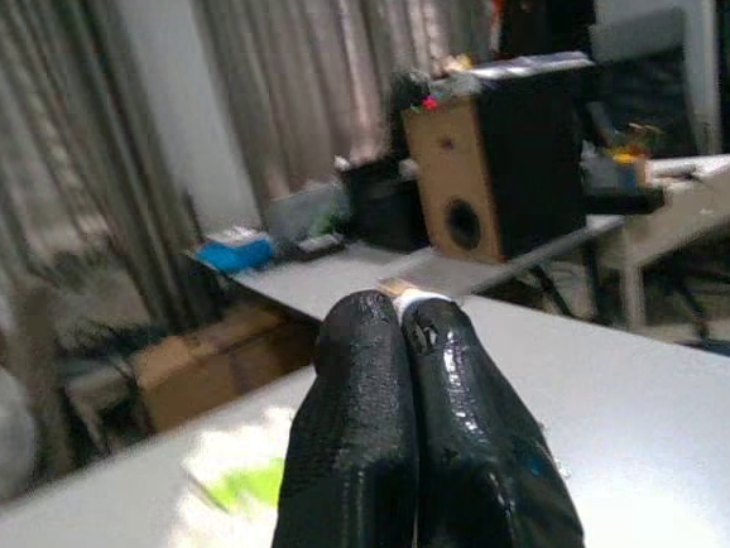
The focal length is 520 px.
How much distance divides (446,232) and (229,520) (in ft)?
2.463

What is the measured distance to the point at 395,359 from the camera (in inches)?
2.90

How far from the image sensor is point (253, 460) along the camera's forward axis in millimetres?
557

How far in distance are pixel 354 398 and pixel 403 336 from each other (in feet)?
0.067

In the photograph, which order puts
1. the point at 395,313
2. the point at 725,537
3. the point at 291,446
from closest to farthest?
the point at 291,446
the point at 395,313
the point at 725,537

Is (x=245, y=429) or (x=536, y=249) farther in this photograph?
(x=536, y=249)

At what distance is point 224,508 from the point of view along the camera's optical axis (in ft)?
1.601

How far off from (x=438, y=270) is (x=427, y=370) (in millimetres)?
973

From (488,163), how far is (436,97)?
0.178m

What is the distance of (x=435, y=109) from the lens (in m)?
0.971

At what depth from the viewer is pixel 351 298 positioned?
0.093 meters

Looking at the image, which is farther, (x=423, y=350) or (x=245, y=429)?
(x=245, y=429)

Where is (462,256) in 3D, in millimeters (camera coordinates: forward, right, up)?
(1056, 199, 34)

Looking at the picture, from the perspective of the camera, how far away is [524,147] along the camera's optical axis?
0.926 m

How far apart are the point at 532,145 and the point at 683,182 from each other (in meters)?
0.391

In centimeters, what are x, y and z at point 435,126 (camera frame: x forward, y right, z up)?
(99.1, 13.4, 28.1)

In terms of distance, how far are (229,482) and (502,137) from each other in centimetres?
70.3

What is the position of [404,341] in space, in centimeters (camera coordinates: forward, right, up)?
(8.2, 0.6, -1.1)

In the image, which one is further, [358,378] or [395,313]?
[395,313]

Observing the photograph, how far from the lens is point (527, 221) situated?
95.5 cm

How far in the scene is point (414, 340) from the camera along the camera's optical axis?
81mm

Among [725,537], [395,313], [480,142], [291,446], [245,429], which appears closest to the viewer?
[291,446]

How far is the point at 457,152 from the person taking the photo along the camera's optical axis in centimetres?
95.9
